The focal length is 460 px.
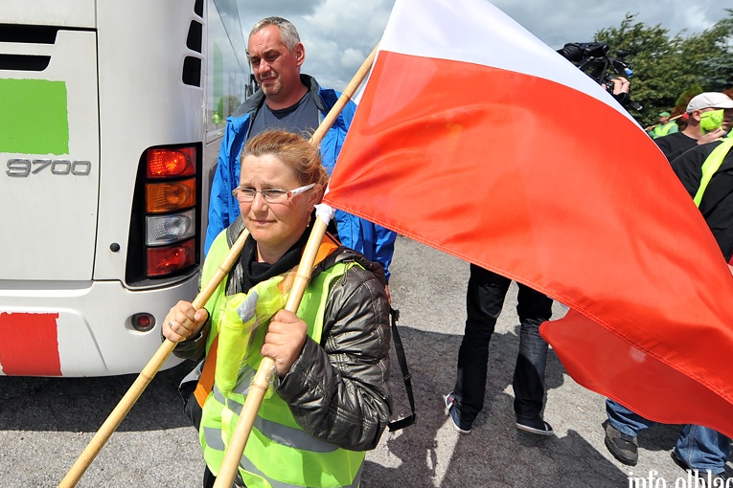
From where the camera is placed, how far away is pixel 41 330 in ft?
7.13

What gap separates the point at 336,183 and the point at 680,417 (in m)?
1.35

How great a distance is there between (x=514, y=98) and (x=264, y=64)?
1.40 m

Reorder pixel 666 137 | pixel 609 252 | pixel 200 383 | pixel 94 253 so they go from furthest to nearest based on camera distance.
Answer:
pixel 666 137, pixel 94 253, pixel 200 383, pixel 609 252

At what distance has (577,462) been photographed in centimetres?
285

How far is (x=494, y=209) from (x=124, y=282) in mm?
1783

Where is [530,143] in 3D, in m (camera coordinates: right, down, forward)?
(0.48, -0.30, 1.38)

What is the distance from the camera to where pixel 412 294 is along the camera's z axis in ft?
17.2

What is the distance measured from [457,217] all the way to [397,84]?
1.57ft

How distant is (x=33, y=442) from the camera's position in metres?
2.44

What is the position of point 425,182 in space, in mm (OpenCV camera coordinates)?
(178, -188, 1410)

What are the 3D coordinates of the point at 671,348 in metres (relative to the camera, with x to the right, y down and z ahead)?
(0.78, 0.27, 1.23)

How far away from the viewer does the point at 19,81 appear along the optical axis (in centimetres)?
186

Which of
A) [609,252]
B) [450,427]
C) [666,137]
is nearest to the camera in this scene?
[609,252]

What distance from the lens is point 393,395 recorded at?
3.25 m

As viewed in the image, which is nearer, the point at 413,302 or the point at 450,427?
the point at 450,427

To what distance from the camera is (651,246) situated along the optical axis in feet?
4.24

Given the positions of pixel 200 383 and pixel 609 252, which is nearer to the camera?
pixel 609 252

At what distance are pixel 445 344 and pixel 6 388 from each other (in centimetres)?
322

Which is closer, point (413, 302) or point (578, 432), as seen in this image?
point (578, 432)

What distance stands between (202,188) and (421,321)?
280cm

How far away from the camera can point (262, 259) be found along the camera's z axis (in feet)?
4.87

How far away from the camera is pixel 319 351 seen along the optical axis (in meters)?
1.18
